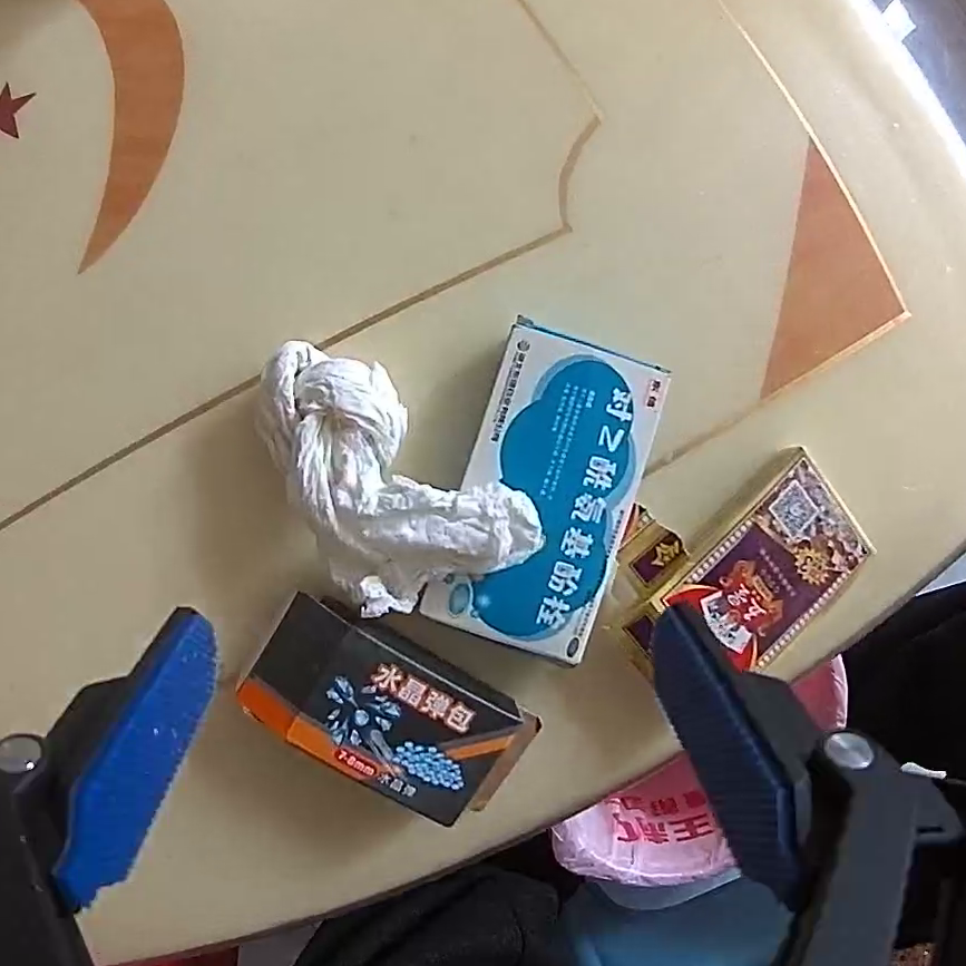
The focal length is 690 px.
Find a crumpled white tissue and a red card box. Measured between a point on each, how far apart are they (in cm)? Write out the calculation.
Crumpled white tissue: pixel (373, 477), depth ≈ 22.6 cm
Red card box: pixel (758, 566), depth ≈ 23.8 cm
Gap in the image plane ≈ 14.7 cm
Depth gap = 23.8 - 22.6 = 1.2 cm
Total distance = √(gap in the image plane² + depth gap²) = √(14.7² + 1.2²) = 14.7 cm
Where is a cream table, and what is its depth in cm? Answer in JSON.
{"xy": [329, 93], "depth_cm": 26.5}
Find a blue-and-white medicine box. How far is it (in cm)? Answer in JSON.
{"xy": [557, 494], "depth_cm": 23.5}
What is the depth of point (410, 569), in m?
0.231
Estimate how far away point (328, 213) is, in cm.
26.2
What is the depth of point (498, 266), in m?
0.263
